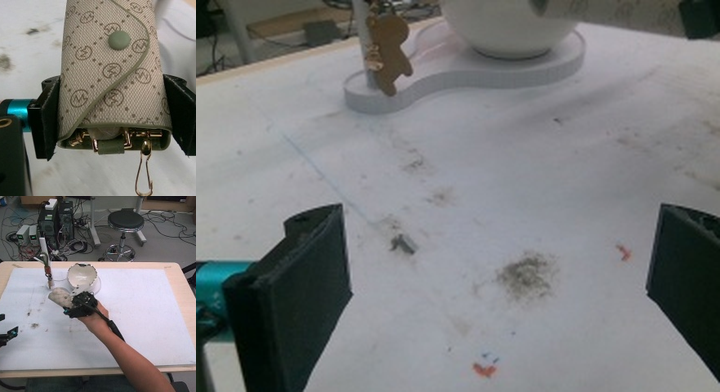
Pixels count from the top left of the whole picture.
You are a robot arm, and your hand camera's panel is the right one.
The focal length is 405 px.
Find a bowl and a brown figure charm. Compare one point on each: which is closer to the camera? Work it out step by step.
Bowl: at (507, 23), depth ≈ 32.5 cm
Brown figure charm: at (386, 47), depth ≈ 29.1 cm
Comparison: 29.1 < 32.5
Answer: brown figure charm
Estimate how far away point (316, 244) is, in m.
0.084
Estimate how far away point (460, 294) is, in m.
0.192
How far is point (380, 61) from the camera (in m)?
0.298
